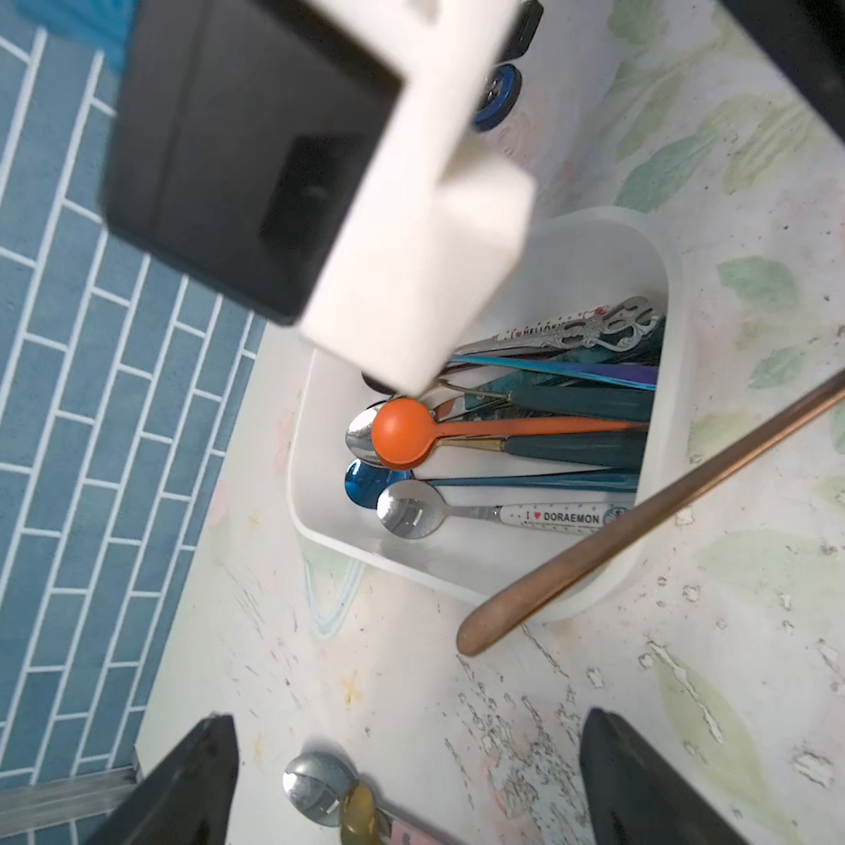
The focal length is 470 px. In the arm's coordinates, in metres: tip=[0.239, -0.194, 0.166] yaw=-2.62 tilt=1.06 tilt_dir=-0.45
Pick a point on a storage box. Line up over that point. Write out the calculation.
Storage box: at (679, 329)
Where the gripper would land: (678, 664)
Gap right in the picture ≈ 0.040 m
Gap up in the picture ≈ 0.107 m
Picture right, in the arm's axes = (cos(yaw), sin(yaw)) = (cos(-2.62), sin(-2.62)) = (-0.867, -0.498)
Picture up, in the arm's axes = (-sin(yaw), cos(yaw)) = (0.498, -0.867)
Move = gap right × picture right + gap up × picture up = 0.040 × (-0.867, -0.498) + 0.107 × (0.498, -0.867) = (0.019, -0.113) m
Target = tip + move = (0.239, -0.194) + (0.019, -0.113) = (0.258, -0.307) m
Length of the move = √(0.019² + (-0.113)²) = 0.115 m
Lined up before the move (within 0.02 m)? 0.115 ≥ 0.02, so no
